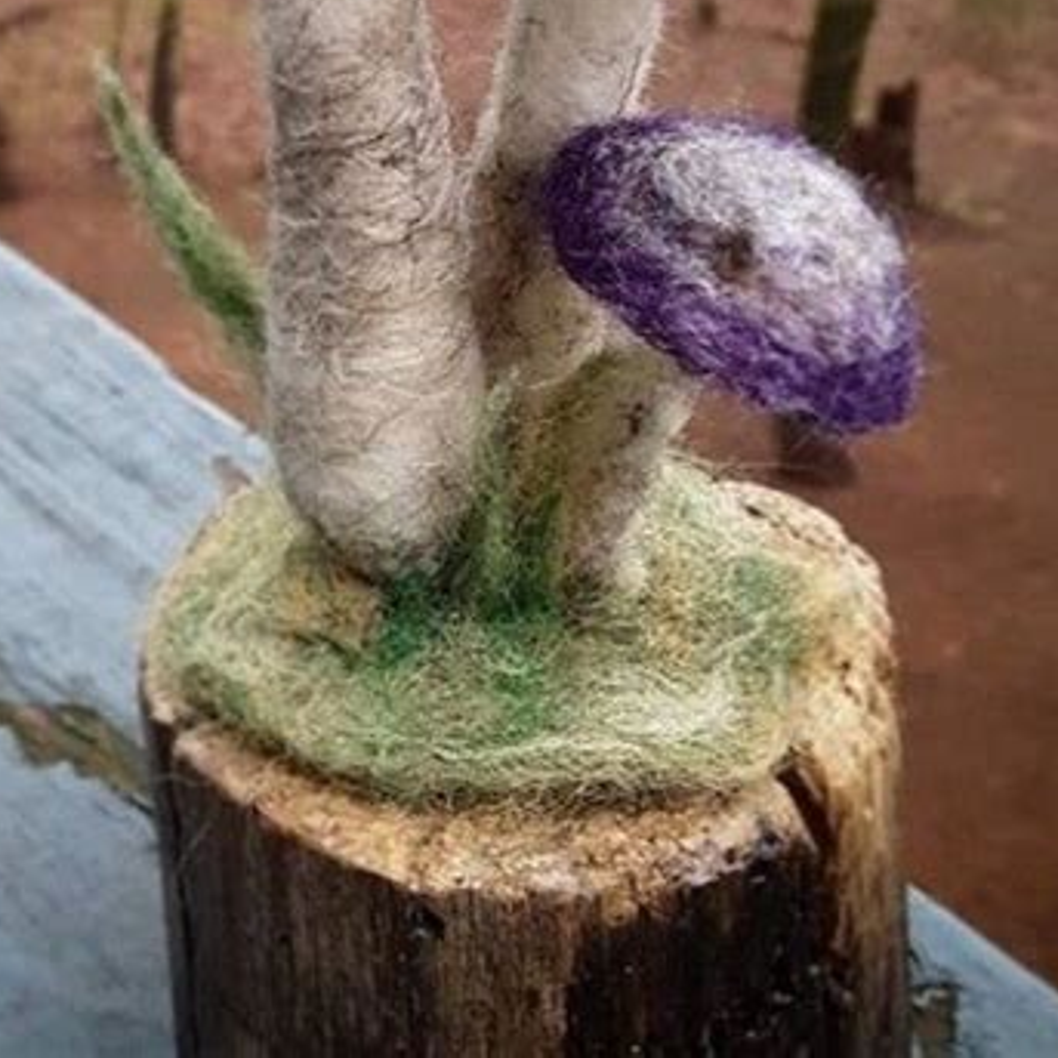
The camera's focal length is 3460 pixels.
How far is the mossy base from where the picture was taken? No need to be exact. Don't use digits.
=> thirty centimetres
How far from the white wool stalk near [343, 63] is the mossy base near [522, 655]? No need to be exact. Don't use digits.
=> five centimetres
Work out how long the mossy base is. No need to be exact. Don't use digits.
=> six centimetres
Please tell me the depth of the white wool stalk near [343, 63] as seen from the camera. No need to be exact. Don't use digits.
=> twenty-eight centimetres
